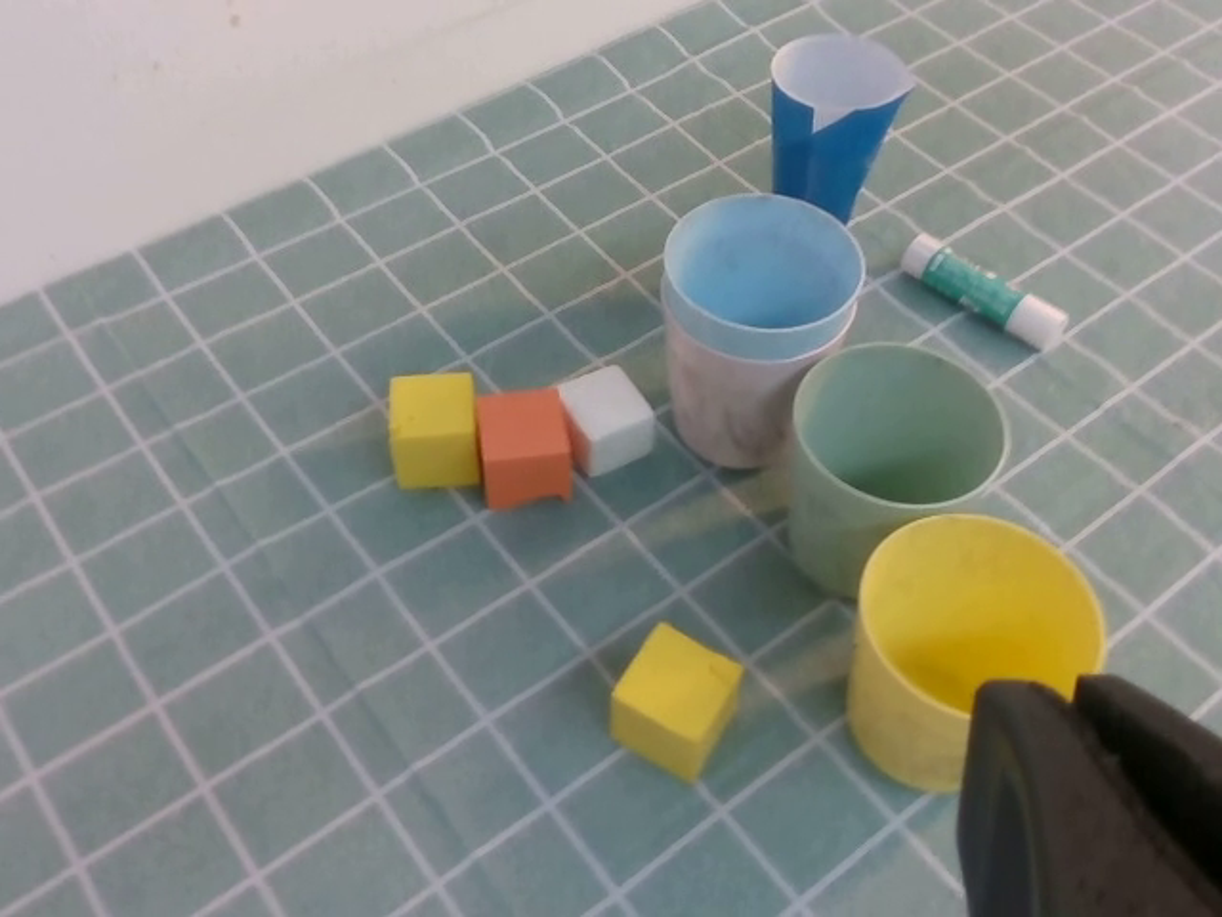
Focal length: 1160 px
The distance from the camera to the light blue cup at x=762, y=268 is 48 centimetres.
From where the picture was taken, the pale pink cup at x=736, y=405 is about 46 centimetres away.
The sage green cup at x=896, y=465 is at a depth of 49 centimetres.
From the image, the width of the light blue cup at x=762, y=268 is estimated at 8 centimetres.
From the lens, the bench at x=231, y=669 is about 45 centimetres away.
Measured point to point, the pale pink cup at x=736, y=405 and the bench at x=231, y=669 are 22 centimetres apart.
